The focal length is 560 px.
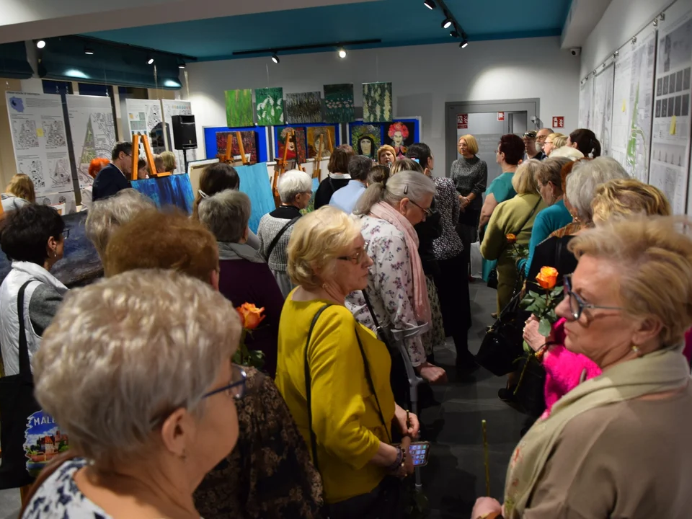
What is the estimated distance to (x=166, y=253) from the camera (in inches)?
57.7

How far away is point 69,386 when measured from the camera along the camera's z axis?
2.56ft

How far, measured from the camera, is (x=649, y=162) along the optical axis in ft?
10.1

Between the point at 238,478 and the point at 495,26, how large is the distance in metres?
8.67

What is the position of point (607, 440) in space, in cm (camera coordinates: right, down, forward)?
(51, 35, 108)

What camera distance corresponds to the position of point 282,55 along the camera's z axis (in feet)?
34.3

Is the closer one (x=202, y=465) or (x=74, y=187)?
(x=202, y=465)

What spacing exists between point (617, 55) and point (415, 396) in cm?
362

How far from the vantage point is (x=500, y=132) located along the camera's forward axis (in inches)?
384

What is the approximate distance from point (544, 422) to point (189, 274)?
953mm

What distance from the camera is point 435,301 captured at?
11.8 feet

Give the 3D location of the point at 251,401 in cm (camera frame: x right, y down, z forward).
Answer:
(-22, 33, 129)

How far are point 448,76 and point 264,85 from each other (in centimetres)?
354

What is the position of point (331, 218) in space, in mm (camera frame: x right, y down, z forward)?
(-48, -142, 1906)

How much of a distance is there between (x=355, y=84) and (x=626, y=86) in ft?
22.4

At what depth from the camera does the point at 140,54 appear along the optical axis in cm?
971

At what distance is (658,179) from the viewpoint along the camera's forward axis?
2835 millimetres

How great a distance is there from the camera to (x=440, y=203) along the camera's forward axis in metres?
3.91

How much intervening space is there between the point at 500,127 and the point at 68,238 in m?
7.60

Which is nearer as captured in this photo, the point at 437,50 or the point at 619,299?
the point at 619,299

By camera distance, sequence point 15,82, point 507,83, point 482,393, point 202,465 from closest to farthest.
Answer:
point 202,465, point 482,393, point 15,82, point 507,83

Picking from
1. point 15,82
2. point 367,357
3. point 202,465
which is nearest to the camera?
point 202,465

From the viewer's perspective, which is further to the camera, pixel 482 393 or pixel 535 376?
pixel 482 393
